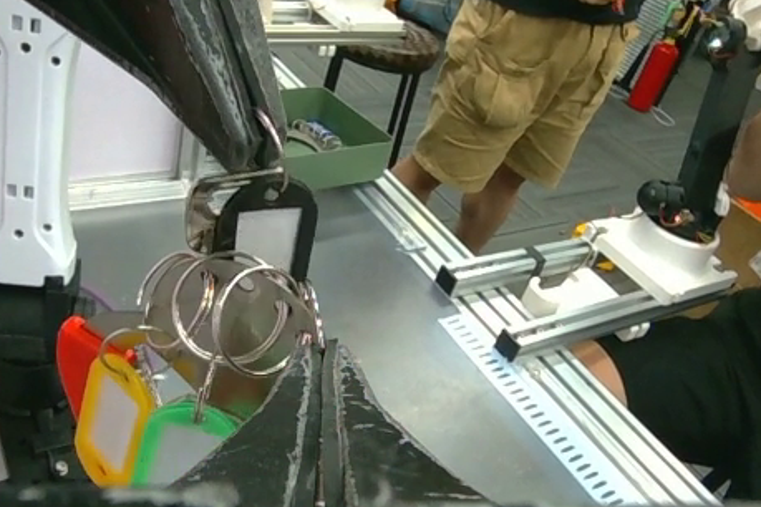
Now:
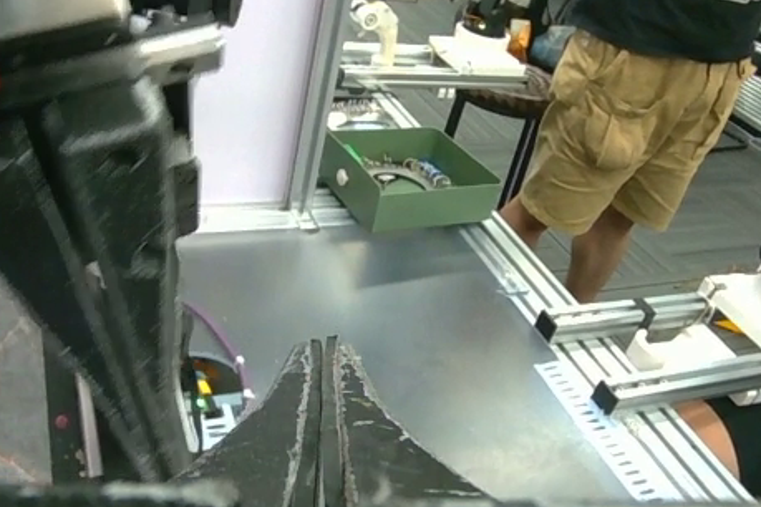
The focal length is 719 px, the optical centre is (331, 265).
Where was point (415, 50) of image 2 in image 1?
[291, 7]
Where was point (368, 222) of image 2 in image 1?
hidden
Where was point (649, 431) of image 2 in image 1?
[549, 374]
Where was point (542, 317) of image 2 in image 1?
[442, 272]
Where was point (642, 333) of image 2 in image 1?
[535, 281]
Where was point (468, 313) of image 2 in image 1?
[370, 274]
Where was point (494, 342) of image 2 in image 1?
[398, 300]
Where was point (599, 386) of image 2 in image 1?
[501, 335]
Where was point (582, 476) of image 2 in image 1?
[493, 423]
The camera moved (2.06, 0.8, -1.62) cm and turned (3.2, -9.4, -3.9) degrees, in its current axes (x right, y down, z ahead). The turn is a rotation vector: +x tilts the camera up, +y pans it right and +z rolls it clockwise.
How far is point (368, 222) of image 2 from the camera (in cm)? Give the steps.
In image 1: hidden, so can't triangulate
Depth by eye ≈ 92.5 cm
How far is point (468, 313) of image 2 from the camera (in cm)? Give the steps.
In image 1: (370, 274)
Lens distortion: small
With the camera's turn undone = (370, 274) rotated by (-3.2, 9.4, 3.9) degrees = (489, 322)
Disparity in x = 489 - 468 = 21 px
Pixels from centre = 489 - 331 = 158 px
Depth = (focal length * move right - pixels from centre * move ahead) / disparity = (719 * 2.06 - 158 * (-1.62)) / 21 = (1481.14 - (-255.96)) / 21 = 1737.1 / 21 = 82.7 cm
